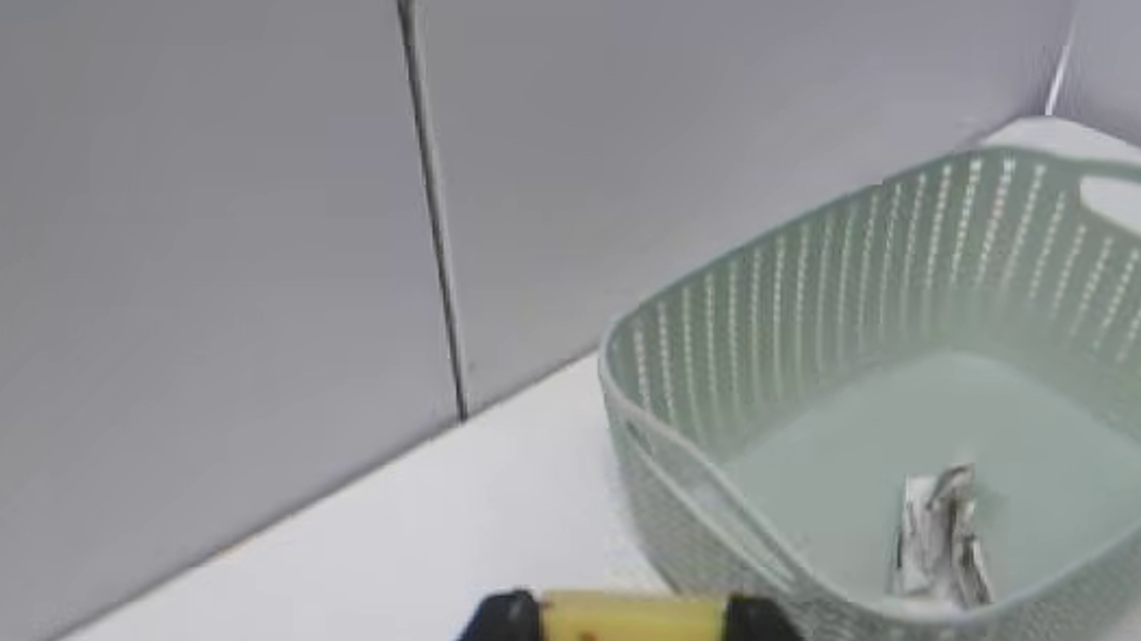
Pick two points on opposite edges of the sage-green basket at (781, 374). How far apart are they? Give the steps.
Real size ≈ 15.8 cm
Edge pixels: (835, 203), (1113, 620)
Apparent size = √((1113 − 835)² + (620 − 203)²) = 501 px
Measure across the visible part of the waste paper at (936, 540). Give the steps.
Real size ≈ 2.5 cm
Edge pixels: (896, 547), (975, 535)
Apparent size = √((975 − 896)² + (547 − 535)²) = 80 px
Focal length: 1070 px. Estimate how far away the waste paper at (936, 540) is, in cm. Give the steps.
Depth = focal length × real size ÷ apparent size = 1070 × 2.5 ÷ 80 = 33.4 cm
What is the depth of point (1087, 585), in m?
0.264
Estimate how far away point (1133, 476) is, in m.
0.385
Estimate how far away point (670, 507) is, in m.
0.298
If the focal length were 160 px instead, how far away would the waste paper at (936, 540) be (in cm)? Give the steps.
Depth = focal length × real size ÷ apparent size = 160 × 2.5 ÷ 80 = 5.0 cm
